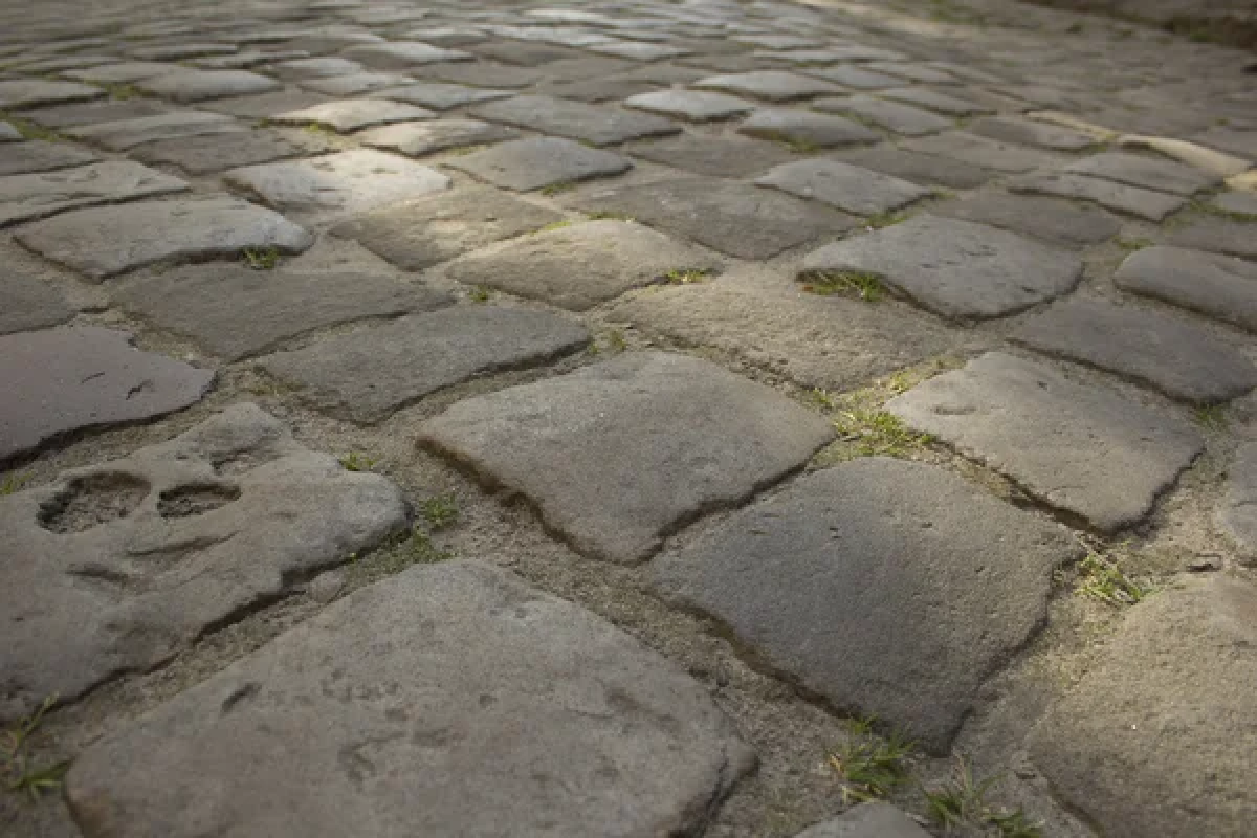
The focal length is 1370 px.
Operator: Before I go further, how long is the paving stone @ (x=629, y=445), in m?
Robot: Around 0.200 m
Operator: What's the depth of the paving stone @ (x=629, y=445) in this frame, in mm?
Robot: Around 669 mm
